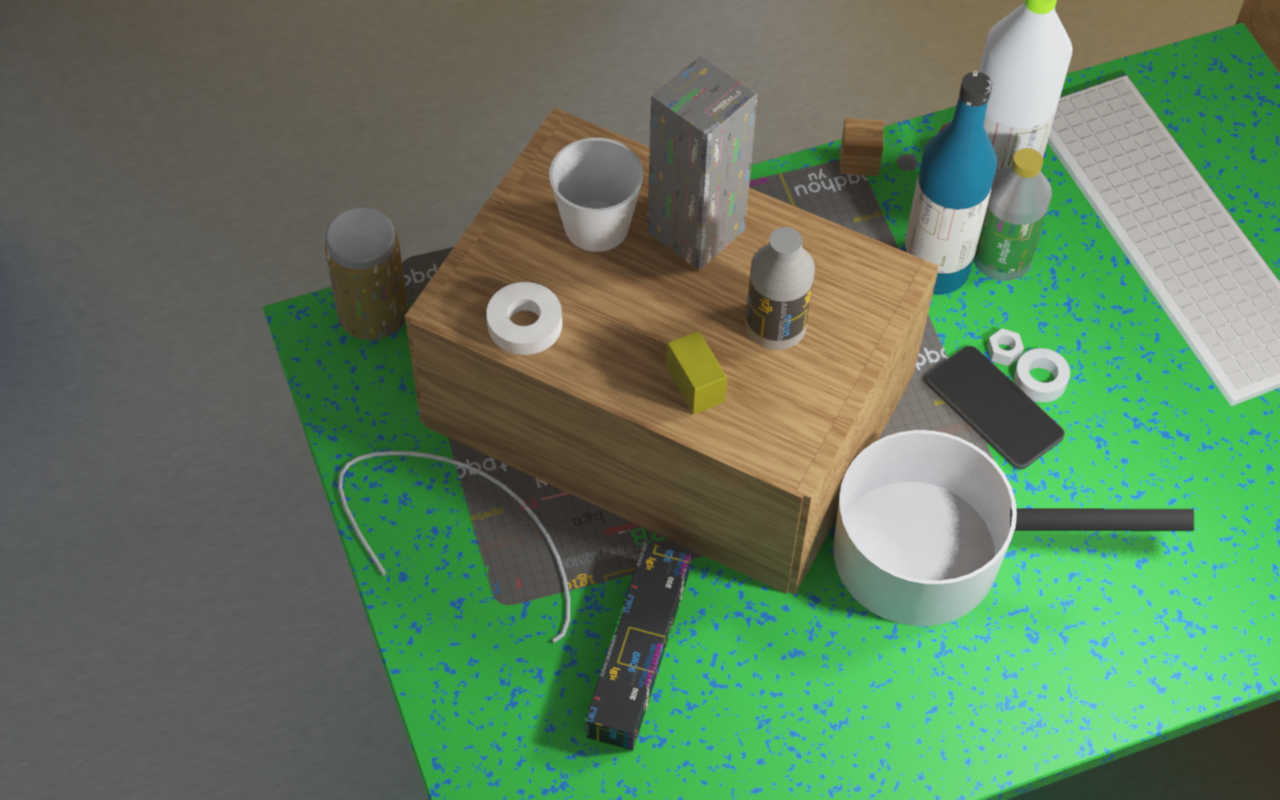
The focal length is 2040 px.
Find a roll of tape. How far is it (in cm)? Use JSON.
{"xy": [1047, 363], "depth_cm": 216.2}
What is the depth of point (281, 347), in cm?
217.3
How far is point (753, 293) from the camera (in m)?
1.898
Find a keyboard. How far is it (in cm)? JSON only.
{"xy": [1174, 234], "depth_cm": 224.9}
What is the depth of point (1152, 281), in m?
2.219
